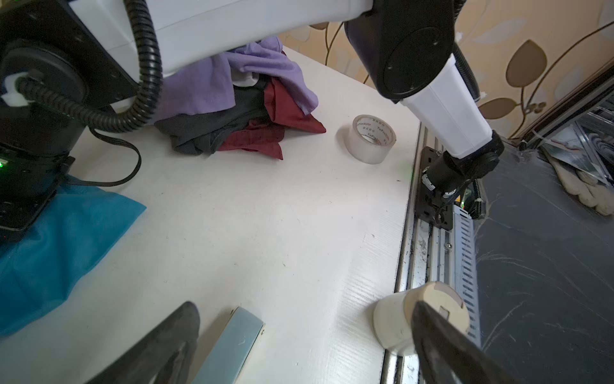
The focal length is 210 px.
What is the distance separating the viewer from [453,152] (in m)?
0.31

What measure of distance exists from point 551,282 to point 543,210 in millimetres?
180

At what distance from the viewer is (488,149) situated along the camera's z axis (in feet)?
1.04

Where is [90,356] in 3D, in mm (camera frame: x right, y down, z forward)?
(-221, 158, 217)

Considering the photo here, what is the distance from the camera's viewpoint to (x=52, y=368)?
208mm

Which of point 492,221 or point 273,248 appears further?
point 492,221

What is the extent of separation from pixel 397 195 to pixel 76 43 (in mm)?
442

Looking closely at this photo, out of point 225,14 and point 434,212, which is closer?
point 225,14

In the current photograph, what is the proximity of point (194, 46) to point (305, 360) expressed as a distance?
316 mm

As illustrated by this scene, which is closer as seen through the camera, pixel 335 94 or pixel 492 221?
pixel 492 221

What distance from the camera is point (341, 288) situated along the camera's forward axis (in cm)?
30.5

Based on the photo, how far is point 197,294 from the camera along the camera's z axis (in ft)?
0.87

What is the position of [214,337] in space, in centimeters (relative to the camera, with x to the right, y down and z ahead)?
(-10.7, 15.7, 24.7)

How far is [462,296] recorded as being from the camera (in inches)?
13.19

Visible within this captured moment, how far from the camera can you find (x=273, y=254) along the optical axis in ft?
1.02

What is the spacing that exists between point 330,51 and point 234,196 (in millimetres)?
558

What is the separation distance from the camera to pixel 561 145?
0.58 m

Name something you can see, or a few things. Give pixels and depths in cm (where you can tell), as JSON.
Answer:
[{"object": "pale blue stapler", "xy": [232, 345], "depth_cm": 20.7}, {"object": "turquoise fabric", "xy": [49, 252]}]
